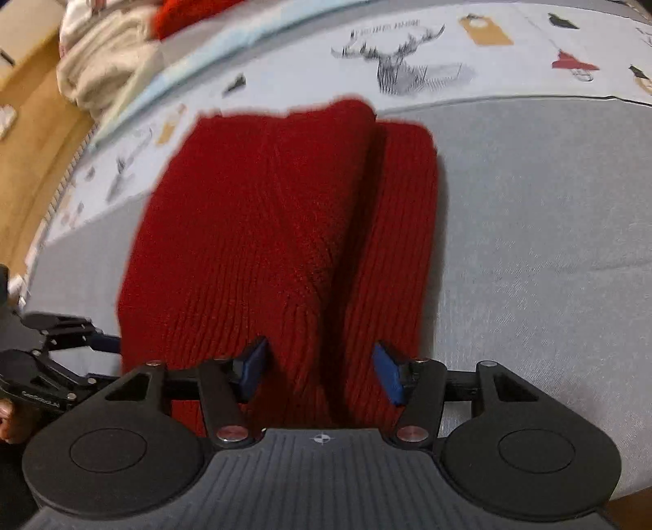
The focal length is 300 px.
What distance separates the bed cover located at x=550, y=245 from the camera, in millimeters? Somewhere near 177 mm.
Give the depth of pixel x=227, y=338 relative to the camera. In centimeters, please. Estimated at 17 cm.
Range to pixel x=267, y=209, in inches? That's 7 in.
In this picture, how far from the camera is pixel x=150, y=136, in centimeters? Somewhere near 57 cm.
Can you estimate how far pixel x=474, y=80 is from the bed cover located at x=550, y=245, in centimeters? Looks like 21 cm.
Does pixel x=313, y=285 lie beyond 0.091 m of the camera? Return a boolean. true
